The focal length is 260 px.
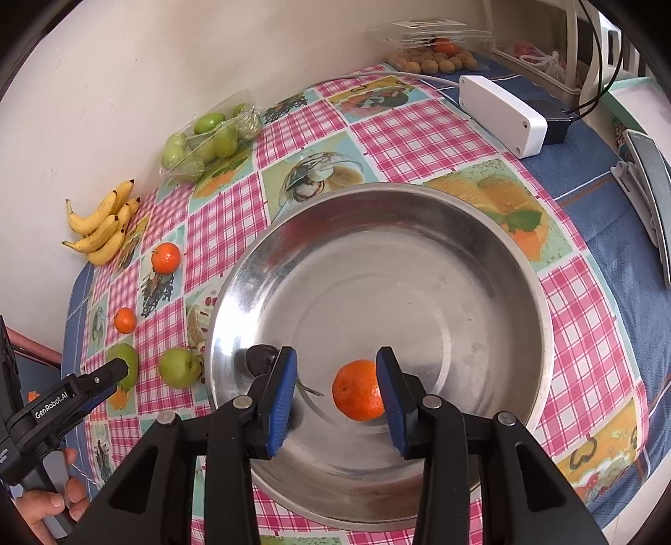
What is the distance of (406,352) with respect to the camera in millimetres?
164

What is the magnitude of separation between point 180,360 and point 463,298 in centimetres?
23.2

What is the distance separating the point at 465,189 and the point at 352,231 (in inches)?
4.22

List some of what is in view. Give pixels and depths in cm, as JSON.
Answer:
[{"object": "metal bowl", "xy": [524, 289], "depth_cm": 12.3}, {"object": "tangerine", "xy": [358, 395], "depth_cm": 13.4}]

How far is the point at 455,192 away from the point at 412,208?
0.06 meters

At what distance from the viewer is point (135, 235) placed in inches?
15.21

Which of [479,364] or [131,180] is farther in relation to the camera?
[131,180]

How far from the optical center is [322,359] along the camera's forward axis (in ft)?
0.59

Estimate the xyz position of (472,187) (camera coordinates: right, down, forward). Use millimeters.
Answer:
(120, -88, 189)

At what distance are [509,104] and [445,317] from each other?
0.699ft

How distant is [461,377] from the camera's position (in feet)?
0.47

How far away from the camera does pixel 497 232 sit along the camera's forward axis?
0.446 ft

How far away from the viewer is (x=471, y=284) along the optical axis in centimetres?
16.0

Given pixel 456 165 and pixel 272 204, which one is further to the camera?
pixel 272 204

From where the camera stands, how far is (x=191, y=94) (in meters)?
0.31

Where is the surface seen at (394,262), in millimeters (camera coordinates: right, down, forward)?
(45, -19, 188)

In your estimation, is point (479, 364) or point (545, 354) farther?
point (479, 364)

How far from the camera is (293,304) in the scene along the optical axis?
205 mm
